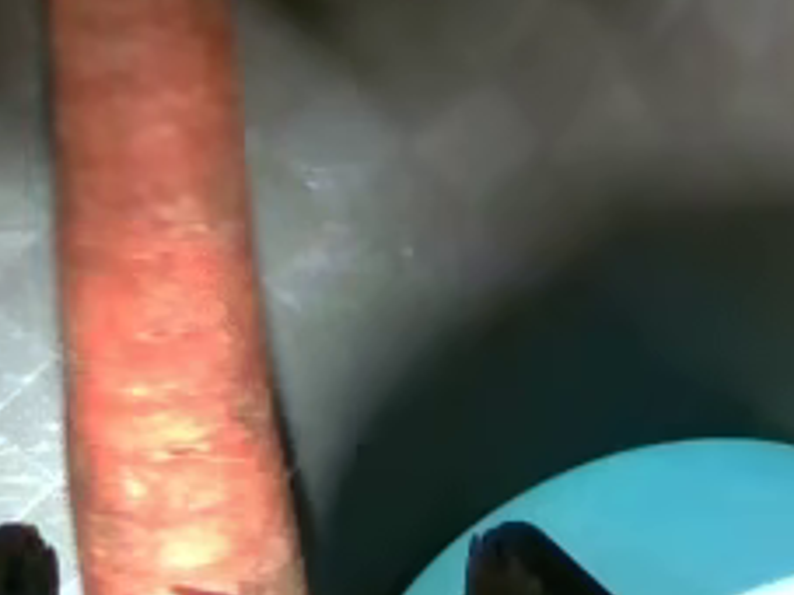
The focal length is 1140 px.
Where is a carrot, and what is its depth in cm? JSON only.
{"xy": [187, 533], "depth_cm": 12.5}
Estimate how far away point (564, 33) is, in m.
0.14
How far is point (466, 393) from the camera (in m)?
0.15
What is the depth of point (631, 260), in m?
0.15
